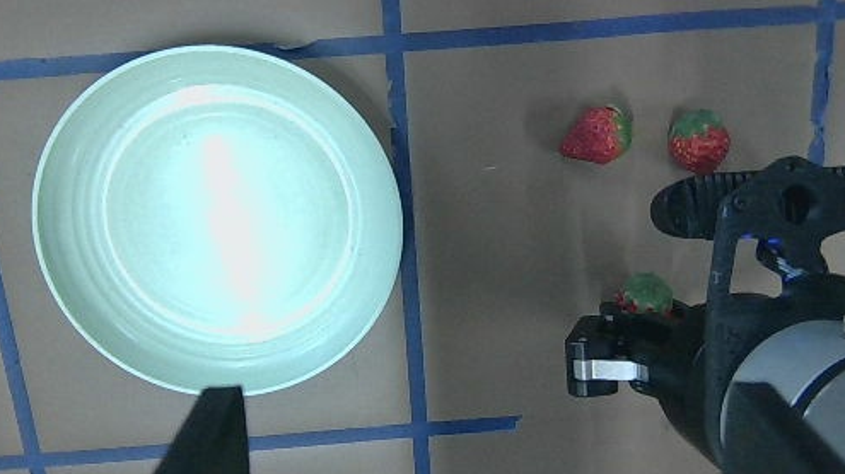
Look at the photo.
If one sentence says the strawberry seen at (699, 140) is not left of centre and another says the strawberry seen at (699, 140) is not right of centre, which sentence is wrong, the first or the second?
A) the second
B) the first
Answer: A) the second
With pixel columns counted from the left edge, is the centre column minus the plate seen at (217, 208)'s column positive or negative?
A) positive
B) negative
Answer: A) positive
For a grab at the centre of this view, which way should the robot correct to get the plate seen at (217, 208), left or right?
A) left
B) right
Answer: A) left
